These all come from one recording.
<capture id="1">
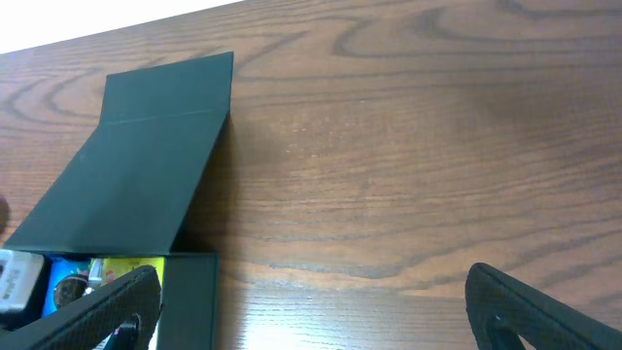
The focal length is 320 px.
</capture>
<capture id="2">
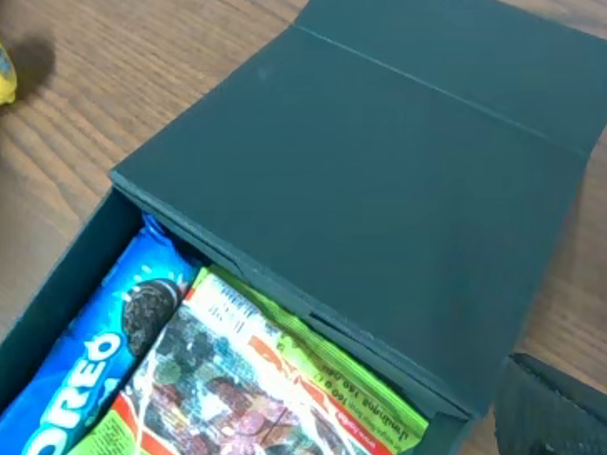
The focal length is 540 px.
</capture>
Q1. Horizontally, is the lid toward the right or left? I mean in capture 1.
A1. left

